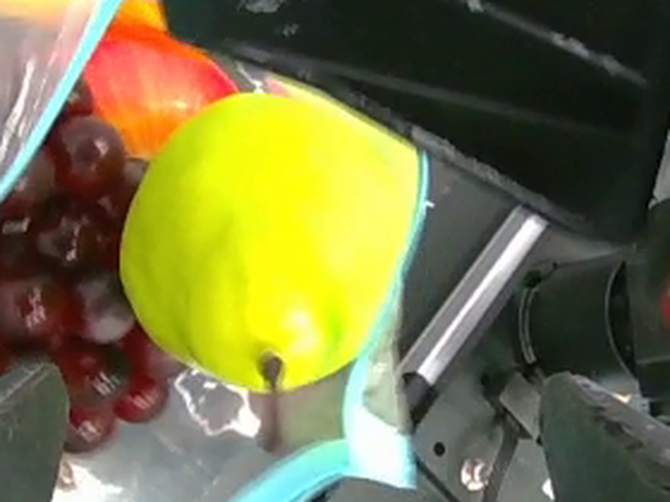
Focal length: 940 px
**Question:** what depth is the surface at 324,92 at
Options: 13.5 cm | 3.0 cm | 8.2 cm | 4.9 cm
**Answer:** 13.5 cm

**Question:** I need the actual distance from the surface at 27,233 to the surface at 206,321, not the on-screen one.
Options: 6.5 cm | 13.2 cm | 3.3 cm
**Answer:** 6.5 cm

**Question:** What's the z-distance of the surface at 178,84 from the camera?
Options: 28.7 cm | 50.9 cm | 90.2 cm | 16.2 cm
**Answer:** 28.7 cm

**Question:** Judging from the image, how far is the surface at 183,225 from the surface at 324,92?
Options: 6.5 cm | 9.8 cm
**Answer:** 9.8 cm

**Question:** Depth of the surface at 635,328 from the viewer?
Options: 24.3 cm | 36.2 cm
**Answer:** 36.2 cm

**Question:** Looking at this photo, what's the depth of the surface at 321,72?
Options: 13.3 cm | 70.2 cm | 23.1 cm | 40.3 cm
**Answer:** 13.3 cm

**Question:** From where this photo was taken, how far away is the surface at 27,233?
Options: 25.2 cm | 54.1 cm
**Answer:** 25.2 cm

